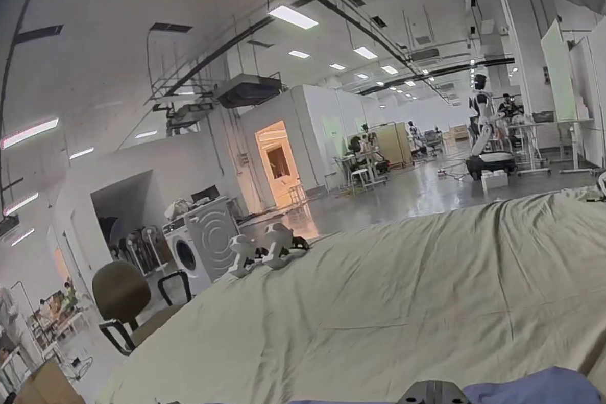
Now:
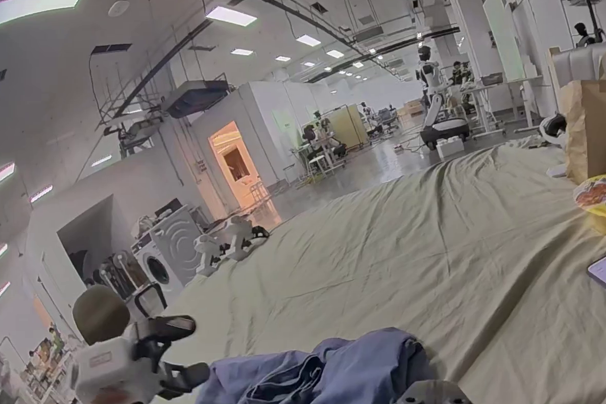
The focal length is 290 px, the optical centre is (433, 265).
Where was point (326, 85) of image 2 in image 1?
[376, 99]
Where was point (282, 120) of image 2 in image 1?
[330, 127]
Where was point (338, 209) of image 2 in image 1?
[385, 235]
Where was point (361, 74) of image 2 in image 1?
[412, 93]
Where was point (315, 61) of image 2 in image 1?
[368, 73]
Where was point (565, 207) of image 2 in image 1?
out of view
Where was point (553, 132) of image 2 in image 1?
out of view
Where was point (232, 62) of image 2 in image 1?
[287, 62]
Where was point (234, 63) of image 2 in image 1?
[289, 63]
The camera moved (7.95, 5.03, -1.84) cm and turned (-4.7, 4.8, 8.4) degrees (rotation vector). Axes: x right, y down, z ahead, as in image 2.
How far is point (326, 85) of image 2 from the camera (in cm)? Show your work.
Same point in image 1: (376, 99)
Lens distortion: too large to triangulate
Estimated depth ≈ 624.4 cm
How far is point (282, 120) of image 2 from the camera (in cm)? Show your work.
Same point in image 1: (330, 127)
Lens distortion: too large to triangulate
Estimated depth ≈ 617.7 cm
